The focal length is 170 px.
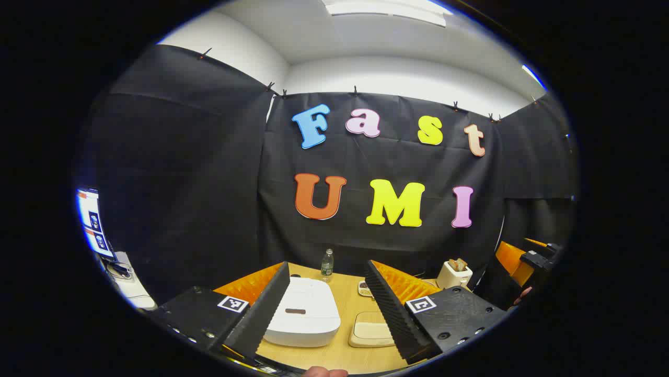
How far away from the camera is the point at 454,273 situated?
567mm

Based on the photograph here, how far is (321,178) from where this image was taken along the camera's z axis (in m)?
1.086

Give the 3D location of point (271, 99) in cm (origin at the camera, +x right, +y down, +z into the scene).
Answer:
(-49.9, -83.3, 109.6)

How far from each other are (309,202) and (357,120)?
0.733 meters

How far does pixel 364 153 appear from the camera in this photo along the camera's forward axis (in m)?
1.054

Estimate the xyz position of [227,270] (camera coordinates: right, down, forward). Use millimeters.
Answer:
(-693, 594, 806)

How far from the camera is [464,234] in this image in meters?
0.819

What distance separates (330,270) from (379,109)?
1244mm

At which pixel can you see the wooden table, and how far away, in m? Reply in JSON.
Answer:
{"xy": [345, 301], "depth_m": 0.610}

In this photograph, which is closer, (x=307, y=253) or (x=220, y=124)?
(x=220, y=124)

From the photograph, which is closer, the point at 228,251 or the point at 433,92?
the point at 228,251

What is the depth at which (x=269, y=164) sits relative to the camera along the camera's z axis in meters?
1.119

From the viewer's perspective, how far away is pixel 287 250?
1043mm

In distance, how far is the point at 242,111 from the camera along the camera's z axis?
88.6cm

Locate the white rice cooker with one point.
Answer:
(300, 319)

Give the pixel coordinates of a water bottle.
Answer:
(327, 263)

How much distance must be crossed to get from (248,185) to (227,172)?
0.190m

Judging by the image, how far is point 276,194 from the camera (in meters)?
1.098

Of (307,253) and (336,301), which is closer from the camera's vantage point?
(336,301)

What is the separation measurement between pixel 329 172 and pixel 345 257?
2.093 feet
